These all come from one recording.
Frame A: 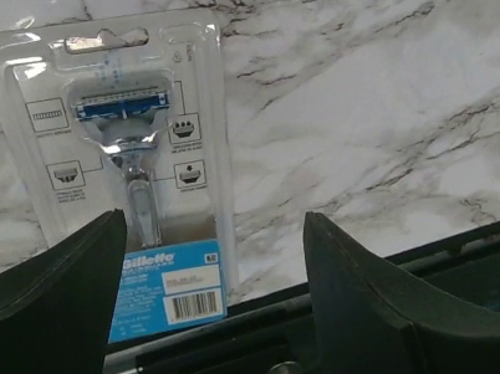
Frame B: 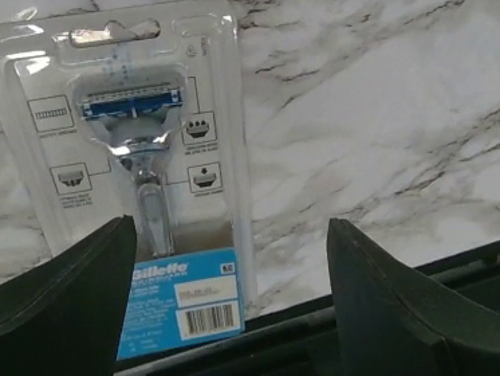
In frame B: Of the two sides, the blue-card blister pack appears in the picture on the left.
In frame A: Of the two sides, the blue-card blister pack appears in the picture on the left.
